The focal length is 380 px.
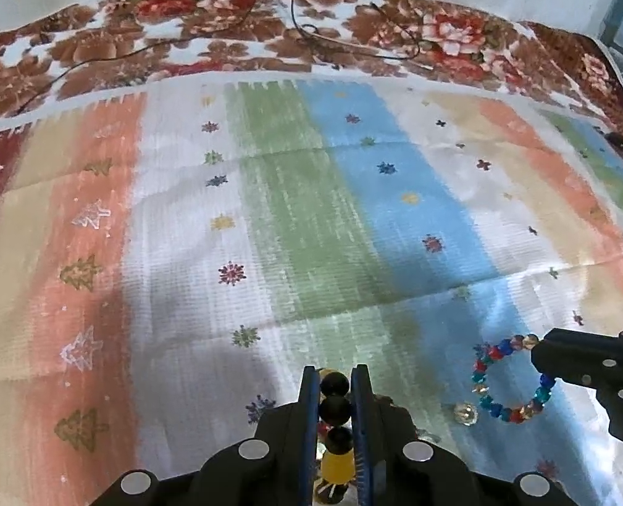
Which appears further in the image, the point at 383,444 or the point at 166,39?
the point at 166,39

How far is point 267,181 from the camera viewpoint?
387 millimetres

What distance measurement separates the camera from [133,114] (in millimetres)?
448

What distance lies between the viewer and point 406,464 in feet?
0.226

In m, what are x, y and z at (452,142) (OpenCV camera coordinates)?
(0.195, -0.158, 0.494)

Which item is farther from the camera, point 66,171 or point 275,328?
point 66,171

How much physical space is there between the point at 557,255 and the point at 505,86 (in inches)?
20.84

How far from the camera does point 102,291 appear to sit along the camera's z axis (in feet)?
0.915

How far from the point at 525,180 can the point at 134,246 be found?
0.484 m

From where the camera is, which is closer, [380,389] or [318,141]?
[380,389]

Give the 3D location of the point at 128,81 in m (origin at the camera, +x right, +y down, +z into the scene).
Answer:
(-0.292, -0.278, 0.510)

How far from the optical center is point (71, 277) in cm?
28.3

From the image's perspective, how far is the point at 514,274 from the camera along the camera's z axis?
34.6cm

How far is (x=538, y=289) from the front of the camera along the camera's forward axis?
0.339 metres

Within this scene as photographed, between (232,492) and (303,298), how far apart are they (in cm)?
23.8

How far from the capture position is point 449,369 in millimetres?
275

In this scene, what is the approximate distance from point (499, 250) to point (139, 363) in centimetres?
35.3

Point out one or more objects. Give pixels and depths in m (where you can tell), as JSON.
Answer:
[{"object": "striped cloth", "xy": [265, 224], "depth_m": 0.348}, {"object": "floral blanket", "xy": [302, 22], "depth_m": 0.709}, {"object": "yellow-and-black bead bracelet", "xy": [335, 410]}]
